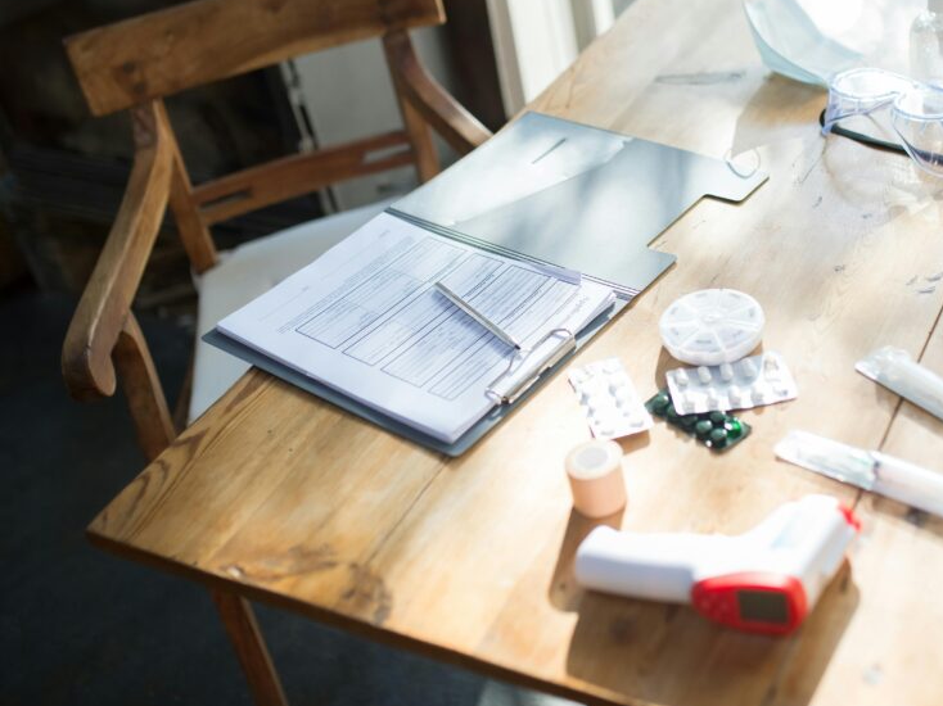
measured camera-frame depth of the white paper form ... 147 centimeters
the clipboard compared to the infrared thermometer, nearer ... the infrared thermometer
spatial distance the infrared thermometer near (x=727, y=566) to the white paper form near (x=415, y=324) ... 38 centimeters
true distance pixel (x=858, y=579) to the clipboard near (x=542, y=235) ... 47 centimeters
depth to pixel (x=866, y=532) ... 127 centimeters
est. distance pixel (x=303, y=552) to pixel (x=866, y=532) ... 39 centimeters
